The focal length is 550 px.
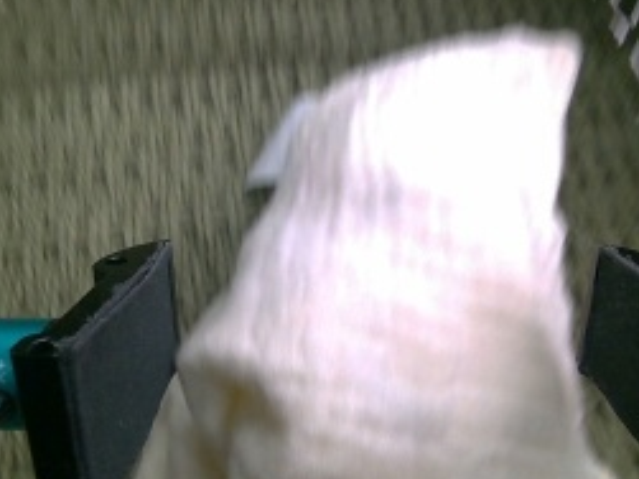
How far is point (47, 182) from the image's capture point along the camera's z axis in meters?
0.182

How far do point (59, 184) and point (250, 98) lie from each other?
0.236 ft

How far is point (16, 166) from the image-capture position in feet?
0.602

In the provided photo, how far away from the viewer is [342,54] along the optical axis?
21.5 cm

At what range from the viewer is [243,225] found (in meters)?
0.180

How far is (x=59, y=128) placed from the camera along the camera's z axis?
192mm

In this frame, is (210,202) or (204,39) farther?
(204,39)

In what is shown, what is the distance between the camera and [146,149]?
0.625 ft

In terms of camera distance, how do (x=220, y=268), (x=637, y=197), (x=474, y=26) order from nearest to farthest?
1. (x=220, y=268)
2. (x=637, y=197)
3. (x=474, y=26)

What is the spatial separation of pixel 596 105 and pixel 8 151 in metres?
0.214

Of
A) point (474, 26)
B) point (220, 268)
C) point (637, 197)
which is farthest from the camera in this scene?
point (474, 26)

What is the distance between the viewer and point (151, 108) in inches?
7.81

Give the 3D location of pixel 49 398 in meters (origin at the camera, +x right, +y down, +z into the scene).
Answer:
(-0.032, 0.019, 0.064)

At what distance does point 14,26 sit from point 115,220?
9.6cm

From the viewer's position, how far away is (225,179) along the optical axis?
18.7 centimetres

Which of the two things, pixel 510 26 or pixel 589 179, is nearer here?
pixel 589 179

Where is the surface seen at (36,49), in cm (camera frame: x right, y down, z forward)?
(-10.5, -7.1, 20.7)

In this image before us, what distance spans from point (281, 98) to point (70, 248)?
0.294ft

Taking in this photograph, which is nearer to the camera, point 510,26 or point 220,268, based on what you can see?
point 220,268

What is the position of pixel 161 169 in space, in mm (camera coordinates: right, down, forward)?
(-53, -24, 188)

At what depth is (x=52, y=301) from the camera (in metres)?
0.164
